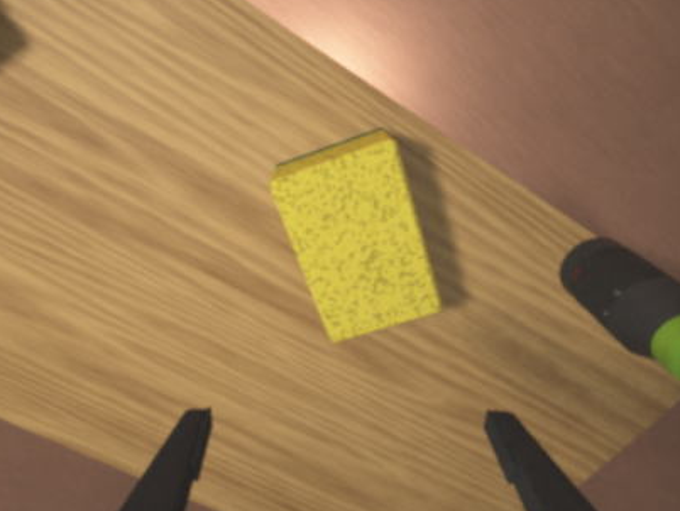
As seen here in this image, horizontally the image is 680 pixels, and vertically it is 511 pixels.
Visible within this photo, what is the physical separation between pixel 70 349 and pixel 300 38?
10.12 inches

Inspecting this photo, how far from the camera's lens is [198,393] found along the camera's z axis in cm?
34.9

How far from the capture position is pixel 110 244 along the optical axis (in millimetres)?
300

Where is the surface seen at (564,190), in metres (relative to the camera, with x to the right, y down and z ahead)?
(0.134, -0.039, 0.303)

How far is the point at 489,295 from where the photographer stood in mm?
328

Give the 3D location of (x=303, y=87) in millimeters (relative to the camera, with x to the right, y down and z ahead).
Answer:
(-21, -93, 270)

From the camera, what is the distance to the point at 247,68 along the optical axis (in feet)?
0.87

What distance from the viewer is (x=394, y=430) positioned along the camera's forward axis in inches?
14.59

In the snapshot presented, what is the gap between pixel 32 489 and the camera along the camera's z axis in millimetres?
382

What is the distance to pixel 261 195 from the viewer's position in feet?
0.96

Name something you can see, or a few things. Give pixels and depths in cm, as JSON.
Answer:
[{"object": "sponge", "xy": [357, 236], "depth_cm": 26.4}, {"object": "bottle", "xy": [647, 310], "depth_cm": 25.1}]

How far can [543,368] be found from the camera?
0.35 m
